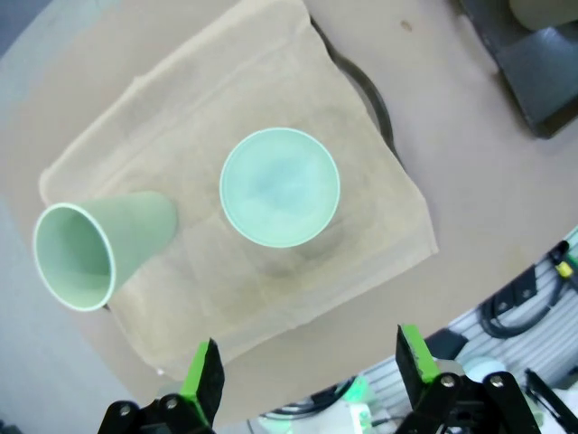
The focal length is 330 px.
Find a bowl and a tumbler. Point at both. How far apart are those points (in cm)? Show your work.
Bowl: at (279, 186), depth ~ 33.8 cm
Tumbler: at (95, 249), depth ~ 29.7 cm
Gap in the image plane ~ 20.0 cm
Depth gap = 33.8 - 29.7 = 4.1 cm
Straight-line distance = sqrt(gap in the image plane**2 + depth gap**2) = sqrt(20.0**2 + 4.1**2) = 20.4 cm
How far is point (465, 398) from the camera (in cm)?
8.4
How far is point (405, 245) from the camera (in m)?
0.37
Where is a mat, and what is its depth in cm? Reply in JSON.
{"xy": [217, 99], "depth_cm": 33.7}
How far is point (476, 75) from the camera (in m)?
0.32
